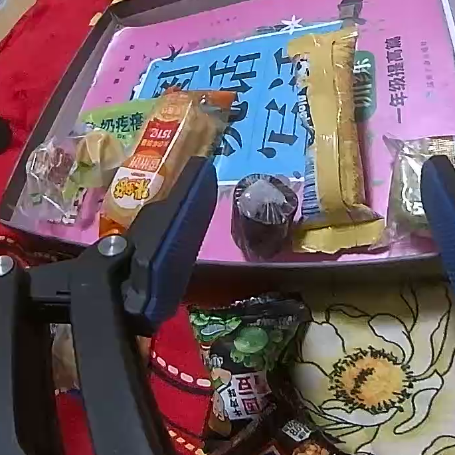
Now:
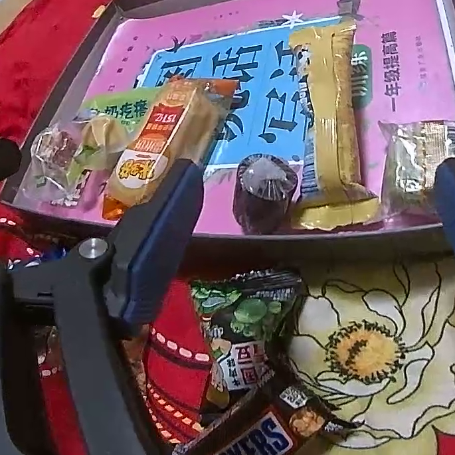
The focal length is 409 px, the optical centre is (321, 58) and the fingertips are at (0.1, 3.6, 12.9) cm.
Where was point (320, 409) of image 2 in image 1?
[324, 442]
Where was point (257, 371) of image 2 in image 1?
[259, 403]
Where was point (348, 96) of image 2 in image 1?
[350, 109]
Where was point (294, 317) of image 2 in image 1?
[297, 345]
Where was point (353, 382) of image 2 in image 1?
[359, 412]
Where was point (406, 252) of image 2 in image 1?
[414, 275]
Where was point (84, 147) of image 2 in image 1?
[79, 163]
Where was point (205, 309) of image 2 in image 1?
[204, 336]
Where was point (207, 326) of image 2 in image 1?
[207, 355]
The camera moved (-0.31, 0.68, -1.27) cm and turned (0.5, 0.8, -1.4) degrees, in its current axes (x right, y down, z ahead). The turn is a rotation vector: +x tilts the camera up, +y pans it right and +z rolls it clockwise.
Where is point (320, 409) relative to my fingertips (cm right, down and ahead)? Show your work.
In image 1: (324, 442)
Lens distortion: too large to triangulate
Depth ≈ 9.9 cm
Right of the camera ≈ 0.0 cm
Down from the camera ≈ 11.7 cm
From the fingertips = (right, down, depth) − fingertips = (0.0, 11.7, 9.9) − (0.1, 3.6, 12.9) = (-0.1, 8.1, -3.0) cm
Between the fingers? no
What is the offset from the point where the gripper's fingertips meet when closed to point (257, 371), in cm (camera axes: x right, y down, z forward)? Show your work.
In image 1: (259, 403)
Lens distortion: too large to triangulate
Depth ≈ 11.9 cm
Right of the camera ≈ -2.4 cm
Down from the camera ≈ 11.8 cm
From the fingertips = (right, down, depth) − fingertips = (-2.4, 11.8, 11.9) − (0.1, 3.6, 12.9) = (-2.5, 8.2, -1.0) cm
Between the fingers? no
